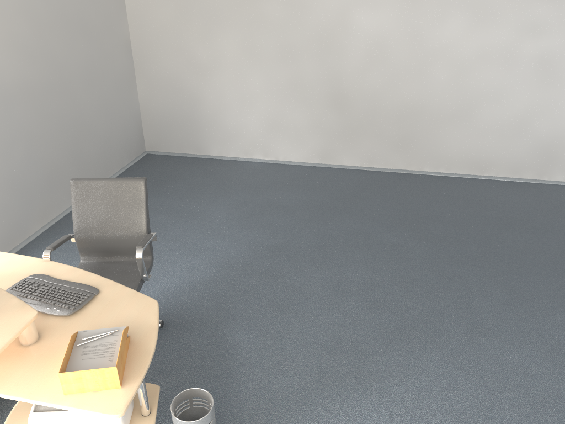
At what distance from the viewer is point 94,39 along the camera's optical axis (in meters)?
5.26

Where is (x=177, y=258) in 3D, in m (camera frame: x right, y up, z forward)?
(-0.91, -0.41, 4.25)

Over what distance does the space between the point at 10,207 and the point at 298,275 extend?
259 centimetres

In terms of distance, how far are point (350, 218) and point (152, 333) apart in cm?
294

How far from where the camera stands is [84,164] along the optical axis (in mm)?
5283

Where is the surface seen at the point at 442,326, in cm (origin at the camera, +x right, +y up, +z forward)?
(113, -80, 345)

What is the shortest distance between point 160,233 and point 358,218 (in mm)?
1946

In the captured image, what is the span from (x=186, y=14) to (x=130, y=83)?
43.7 inches

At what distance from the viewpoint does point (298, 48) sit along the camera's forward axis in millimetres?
5593

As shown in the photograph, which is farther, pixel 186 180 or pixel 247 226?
pixel 186 180

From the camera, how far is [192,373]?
306 centimetres

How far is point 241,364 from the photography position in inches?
123

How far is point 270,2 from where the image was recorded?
5432 millimetres

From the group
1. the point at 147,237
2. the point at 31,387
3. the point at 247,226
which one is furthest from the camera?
the point at 247,226

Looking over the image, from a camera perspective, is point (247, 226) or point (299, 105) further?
point (299, 105)

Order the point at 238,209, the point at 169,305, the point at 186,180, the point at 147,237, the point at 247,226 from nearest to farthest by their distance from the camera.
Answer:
the point at 147,237 < the point at 169,305 < the point at 247,226 < the point at 238,209 < the point at 186,180

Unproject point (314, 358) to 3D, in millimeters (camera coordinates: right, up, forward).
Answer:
(206, -947, 3175)

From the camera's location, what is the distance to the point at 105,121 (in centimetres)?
560

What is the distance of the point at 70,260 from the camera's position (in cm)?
424

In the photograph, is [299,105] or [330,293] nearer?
[330,293]

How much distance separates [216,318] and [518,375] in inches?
79.4

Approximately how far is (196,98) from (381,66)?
2.29 meters

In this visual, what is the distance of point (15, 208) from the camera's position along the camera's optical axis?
14.3 feet
